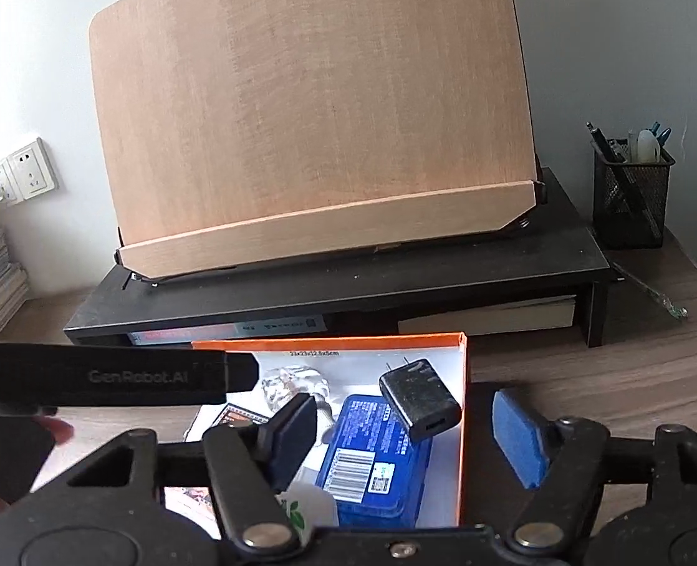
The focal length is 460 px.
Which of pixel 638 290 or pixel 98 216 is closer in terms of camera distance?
pixel 638 290

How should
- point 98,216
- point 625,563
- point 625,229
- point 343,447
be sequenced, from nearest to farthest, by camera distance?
point 625,563 → point 343,447 → point 625,229 → point 98,216

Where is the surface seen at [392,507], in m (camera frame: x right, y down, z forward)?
(0.021, 0.122, 0.231)

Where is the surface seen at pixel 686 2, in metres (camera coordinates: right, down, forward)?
(0.348, -0.307, 0.328)

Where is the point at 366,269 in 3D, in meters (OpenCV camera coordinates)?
(0.014, -0.010, 0.356)

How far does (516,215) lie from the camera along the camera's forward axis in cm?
33.4

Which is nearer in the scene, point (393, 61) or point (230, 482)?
point (230, 482)

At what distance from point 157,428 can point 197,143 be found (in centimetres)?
25.0

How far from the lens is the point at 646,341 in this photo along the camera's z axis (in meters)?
0.314

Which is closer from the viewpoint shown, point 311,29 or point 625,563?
point 625,563

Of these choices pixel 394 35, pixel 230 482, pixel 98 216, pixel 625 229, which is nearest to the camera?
pixel 230 482

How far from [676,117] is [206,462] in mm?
556

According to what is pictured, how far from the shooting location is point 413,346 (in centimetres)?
32.4

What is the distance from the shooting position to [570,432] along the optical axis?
8.3cm

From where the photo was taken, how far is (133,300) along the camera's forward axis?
414 millimetres

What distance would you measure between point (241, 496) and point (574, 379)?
30.5 centimetres

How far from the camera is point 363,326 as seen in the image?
0.380m

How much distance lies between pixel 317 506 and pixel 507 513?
0.380ft

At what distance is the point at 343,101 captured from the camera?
34.5 centimetres

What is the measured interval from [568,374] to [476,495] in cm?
12.0

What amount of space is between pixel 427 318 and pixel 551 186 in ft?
0.574

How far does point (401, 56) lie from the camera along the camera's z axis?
0.324 m

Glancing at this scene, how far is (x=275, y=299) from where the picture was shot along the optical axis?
35.5 cm
